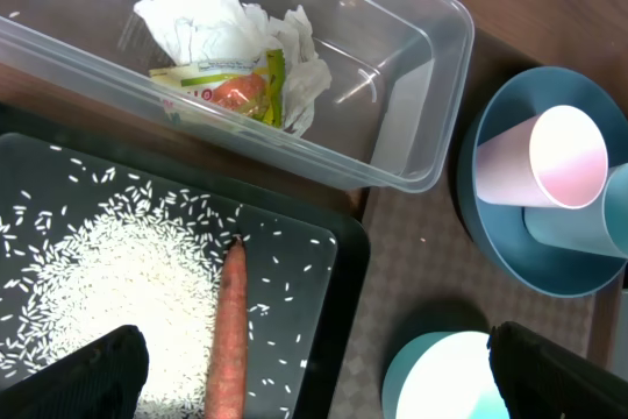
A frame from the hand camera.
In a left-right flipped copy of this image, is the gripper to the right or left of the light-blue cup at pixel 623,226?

right

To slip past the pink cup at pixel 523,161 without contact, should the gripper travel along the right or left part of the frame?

left

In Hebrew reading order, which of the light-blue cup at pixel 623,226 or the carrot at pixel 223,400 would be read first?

the light-blue cup

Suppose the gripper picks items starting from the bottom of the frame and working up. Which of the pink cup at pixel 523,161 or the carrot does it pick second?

the pink cup

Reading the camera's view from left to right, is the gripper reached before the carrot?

no

